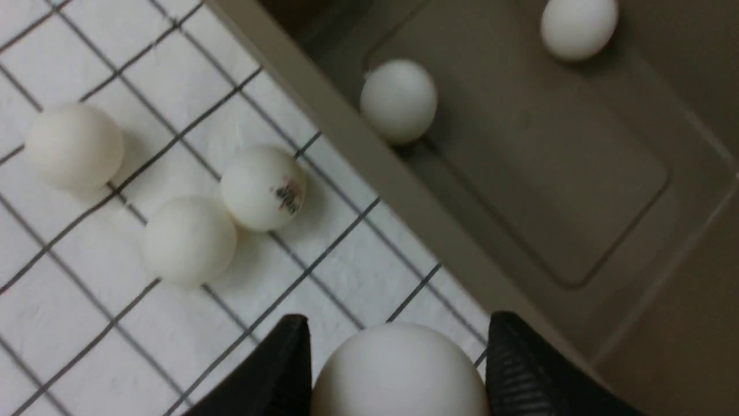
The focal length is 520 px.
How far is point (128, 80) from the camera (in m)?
0.275
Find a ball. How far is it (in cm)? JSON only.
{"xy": [399, 100], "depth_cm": 25.6}
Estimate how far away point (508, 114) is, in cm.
29.9
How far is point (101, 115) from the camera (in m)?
0.251
